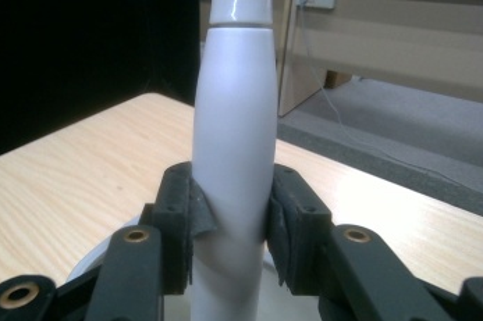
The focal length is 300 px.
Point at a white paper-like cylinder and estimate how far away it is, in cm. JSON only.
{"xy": [235, 91], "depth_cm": 8.4}
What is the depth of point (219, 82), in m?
0.085
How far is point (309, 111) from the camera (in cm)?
211.4
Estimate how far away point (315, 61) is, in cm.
170.4
